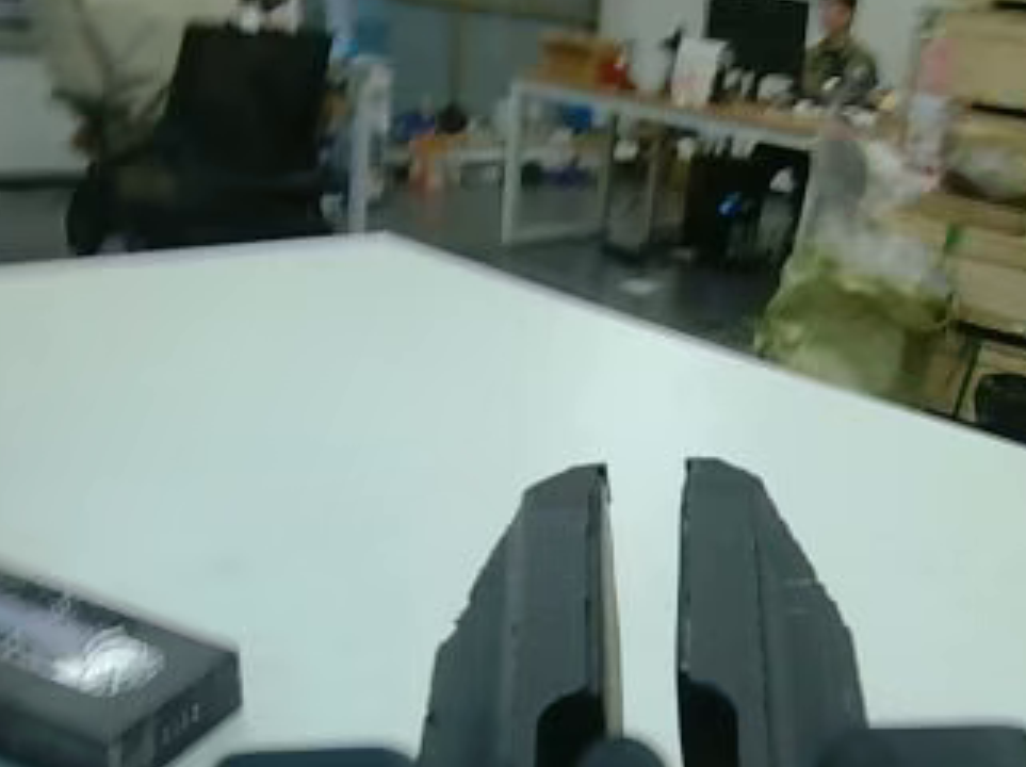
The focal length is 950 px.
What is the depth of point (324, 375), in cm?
61.4
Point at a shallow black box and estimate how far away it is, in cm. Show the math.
Location: (62, 682)
Edge pixels: (6, 755), (66, 593)
Apparent span = sqrt((66 - 6)^2 + (755 - 593)^2) = 173 px
Actual span: about 5.8 cm
Depth = focal length * actual span / apparent span = 950 * 5.8 / 173 = 31.8 cm
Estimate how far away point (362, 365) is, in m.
0.641
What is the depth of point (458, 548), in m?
0.444
